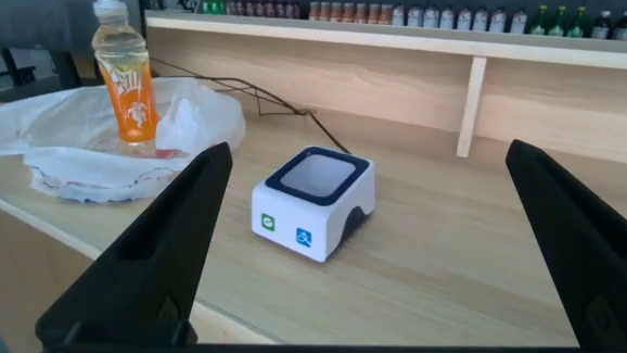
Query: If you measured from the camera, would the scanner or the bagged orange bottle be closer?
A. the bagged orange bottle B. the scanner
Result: B. the scanner
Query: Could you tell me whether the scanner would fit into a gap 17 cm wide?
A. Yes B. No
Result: A. Yes
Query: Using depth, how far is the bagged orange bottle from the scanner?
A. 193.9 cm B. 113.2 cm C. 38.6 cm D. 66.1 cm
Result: C. 38.6 cm
